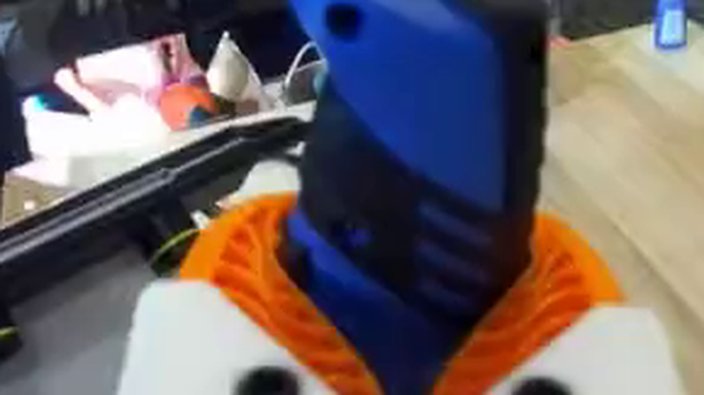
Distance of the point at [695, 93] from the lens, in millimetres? 877
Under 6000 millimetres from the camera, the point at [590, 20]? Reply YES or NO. YES.
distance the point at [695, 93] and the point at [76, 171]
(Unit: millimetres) 613
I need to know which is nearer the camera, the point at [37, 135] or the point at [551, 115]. point at [551, 115]
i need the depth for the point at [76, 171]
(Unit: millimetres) 867
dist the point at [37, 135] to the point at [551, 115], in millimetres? 571
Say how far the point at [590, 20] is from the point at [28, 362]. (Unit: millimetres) 2887
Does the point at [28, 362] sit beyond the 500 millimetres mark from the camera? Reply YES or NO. NO.
